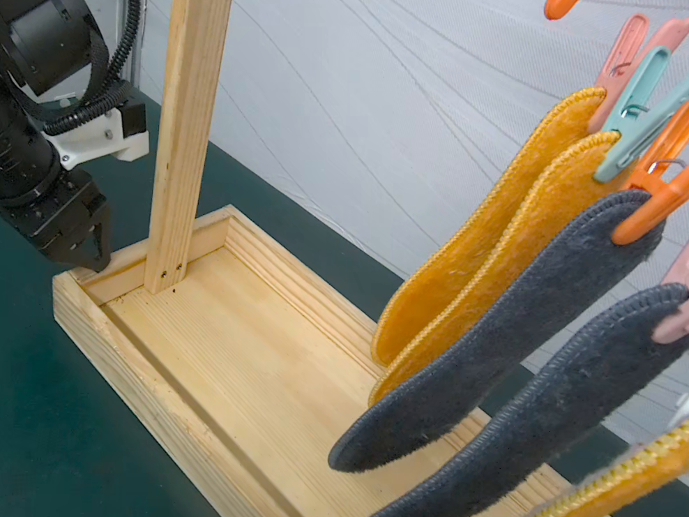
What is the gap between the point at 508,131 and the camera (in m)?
0.584

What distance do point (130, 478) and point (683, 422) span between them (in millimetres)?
350

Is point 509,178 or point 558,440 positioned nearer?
point 558,440

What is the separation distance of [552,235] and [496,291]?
3.2 cm

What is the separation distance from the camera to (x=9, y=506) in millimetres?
291

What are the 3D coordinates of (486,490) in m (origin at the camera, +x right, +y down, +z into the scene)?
(0.060, 0.095, 0.213)

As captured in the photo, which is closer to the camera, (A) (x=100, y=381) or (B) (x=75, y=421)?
(B) (x=75, y=421)

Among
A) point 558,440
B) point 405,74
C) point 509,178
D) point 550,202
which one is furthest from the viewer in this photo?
point 405,74

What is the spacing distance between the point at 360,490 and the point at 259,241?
0.943ft

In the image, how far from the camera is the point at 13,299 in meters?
0.415

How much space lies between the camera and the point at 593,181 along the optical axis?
21.3 cm

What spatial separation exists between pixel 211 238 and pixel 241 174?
0.214 meters

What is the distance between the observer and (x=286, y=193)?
2.500 ft

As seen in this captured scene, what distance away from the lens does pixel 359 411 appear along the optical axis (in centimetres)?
49.4

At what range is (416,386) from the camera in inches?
9.44

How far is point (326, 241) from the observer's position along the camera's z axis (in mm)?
702

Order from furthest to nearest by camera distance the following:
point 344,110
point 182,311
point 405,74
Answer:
point 344,110 > point 405,74 > point 182,311

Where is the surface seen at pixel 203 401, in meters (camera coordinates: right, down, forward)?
(-0.133, 0.127, 0.421)

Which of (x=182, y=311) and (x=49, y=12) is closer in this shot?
(x=49, y=12)

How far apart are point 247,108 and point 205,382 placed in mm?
457

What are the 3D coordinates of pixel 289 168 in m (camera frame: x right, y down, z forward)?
(-0.091, -0.130, 0.745)

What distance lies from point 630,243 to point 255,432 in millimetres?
330

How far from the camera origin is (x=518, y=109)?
0.572m
